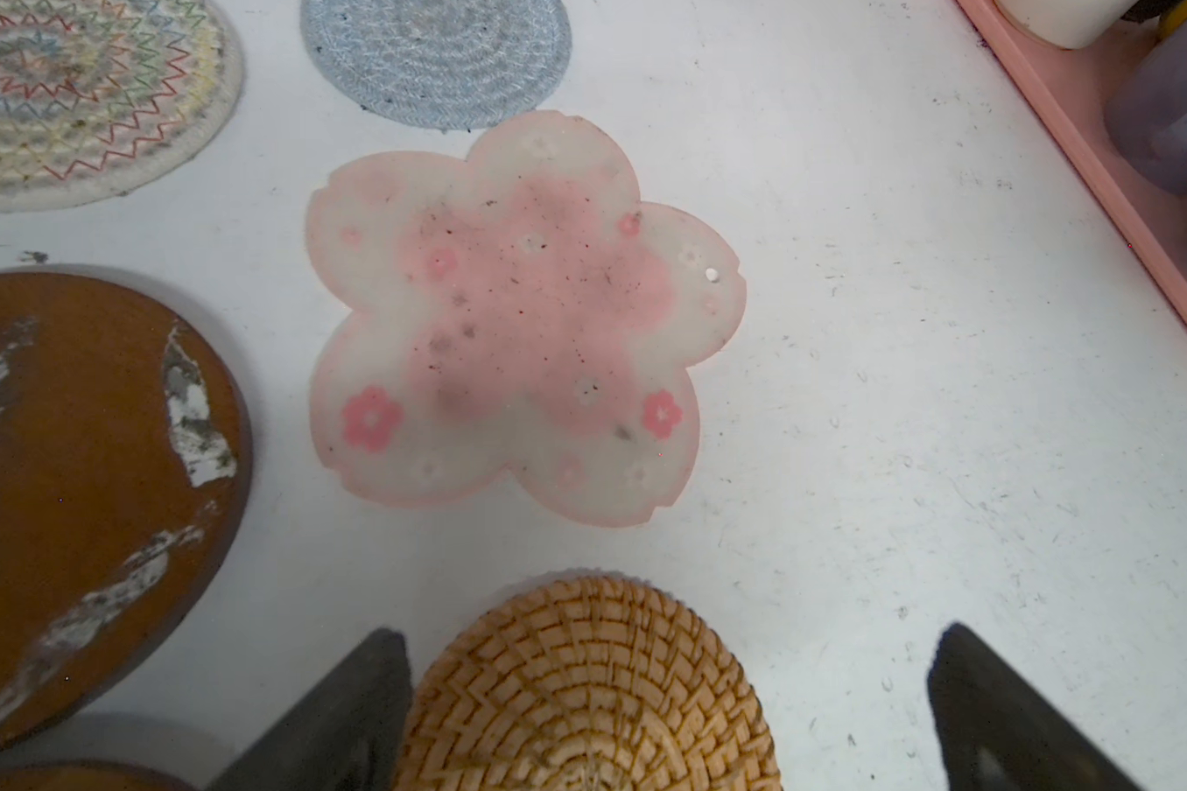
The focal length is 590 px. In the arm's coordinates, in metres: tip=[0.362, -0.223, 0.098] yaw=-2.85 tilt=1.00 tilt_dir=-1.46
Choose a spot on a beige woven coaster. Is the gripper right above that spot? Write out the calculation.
Beige woven coaster: pixel (591, 738)
Where the gripper would land: (579, 662)
Offset right in the picture ≈ 0.005 m
Offset up in the picture ≈ -0.016 m
Picture right, in the arm's axes = (cos(yaw), sin(yaw)) = (cos(-2.85), sin(-2.85)) = (-0.958, -0.287)
Picture up, in the arm's axes = (-sin(yaw), cos(yaw)) = (0.287, -0.958)
Move = offset right × picture right + offset up × picture up = 0.005 × (-0.958, -0.287) + (-0.016) × (0.287, -0.958) = (-0.009, 0.014) m
New position = tip + move = (0.362, -0.223) + (-0.009, 0.014) = (0.353, -0.209) m
Length of the move = √((-0.009)² + 0.014²) = 0.017 m
Lined up (within 0.02 m)? 0.017 < 0.02, so yes
